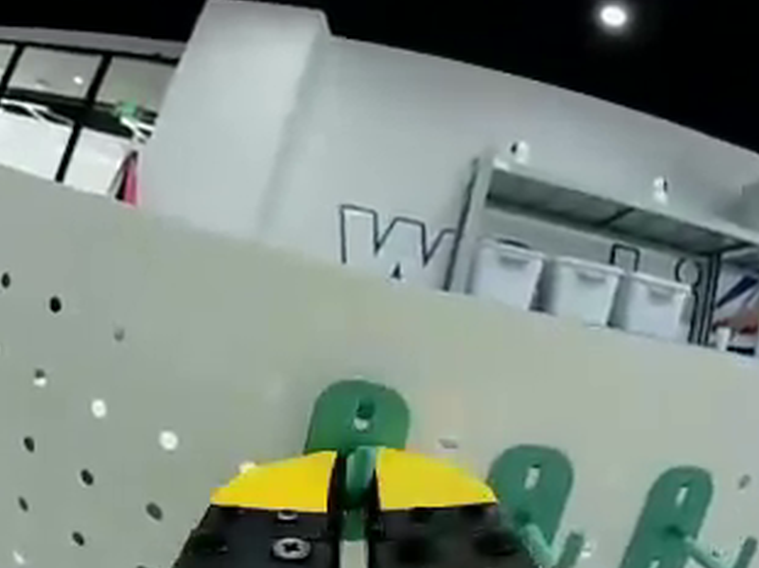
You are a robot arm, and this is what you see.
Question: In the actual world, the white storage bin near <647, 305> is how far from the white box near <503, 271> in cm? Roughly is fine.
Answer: 63 centimeters

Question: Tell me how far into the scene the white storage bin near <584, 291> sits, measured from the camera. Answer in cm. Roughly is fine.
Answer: 190 centimeters

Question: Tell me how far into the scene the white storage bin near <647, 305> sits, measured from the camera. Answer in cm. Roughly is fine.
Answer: 182 centimeters

